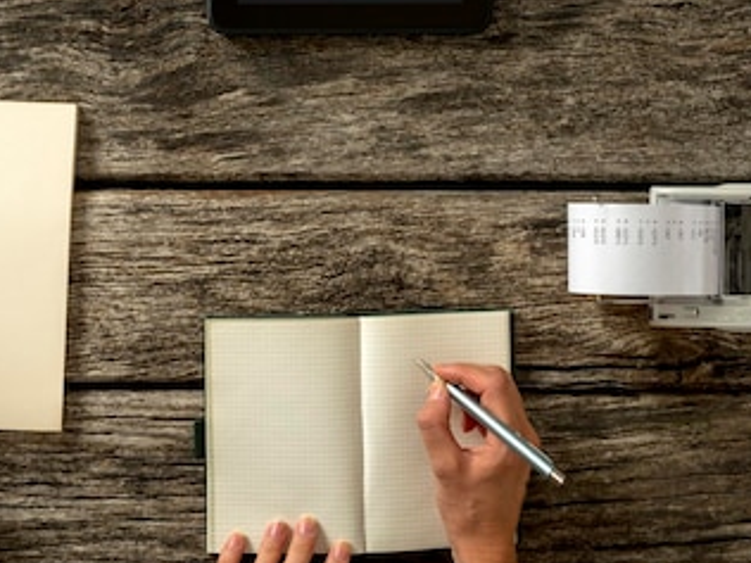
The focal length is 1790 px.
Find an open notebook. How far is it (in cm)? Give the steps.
Position in the image: (331, 421)
Endpoints: (207, 483), (509, 336)
Apparent span = √((509 - 207)² + (483 - 336)²) = 336 px
Actual span ≈ 21.6 cm
Depth = focal length × actual span / apparent span = 1790 × 21.6 / 336 = 115.1 cm
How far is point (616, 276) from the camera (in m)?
1.119
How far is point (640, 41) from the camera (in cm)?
119.2
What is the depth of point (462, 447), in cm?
113.2
